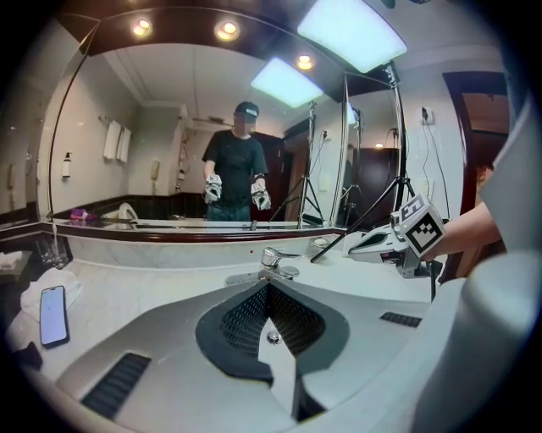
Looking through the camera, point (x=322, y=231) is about 60 centimetres away.
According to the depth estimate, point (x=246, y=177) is 104 centimetres from the camera.
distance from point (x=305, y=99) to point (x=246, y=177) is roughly 77 centimetres
